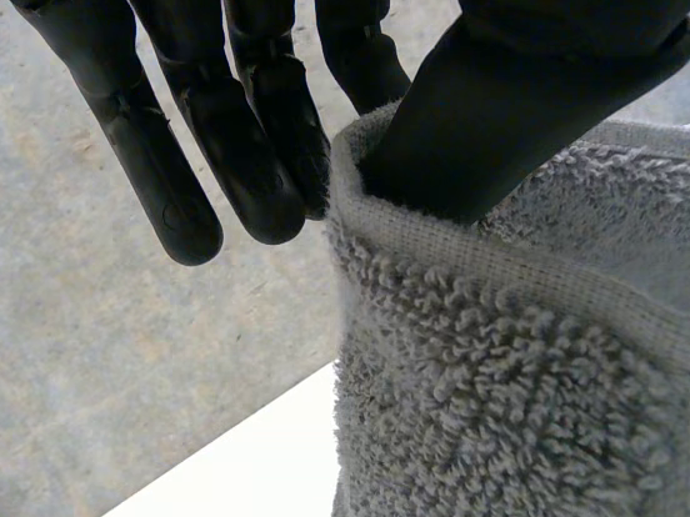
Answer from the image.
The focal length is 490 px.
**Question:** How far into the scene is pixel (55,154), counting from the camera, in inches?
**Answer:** The camera is 22.7 in from pixel (55,154).

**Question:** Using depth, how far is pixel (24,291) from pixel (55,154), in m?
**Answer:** Somewhere around 0.169 m.

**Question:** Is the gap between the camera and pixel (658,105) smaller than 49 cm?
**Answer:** No

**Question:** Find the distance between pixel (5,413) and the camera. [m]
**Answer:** Maybe 0.567 m.

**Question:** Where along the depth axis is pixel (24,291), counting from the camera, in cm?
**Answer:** Somewhere near 56.9 cm.

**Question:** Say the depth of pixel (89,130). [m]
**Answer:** The camera is 0.588 m from pixel (89,130).

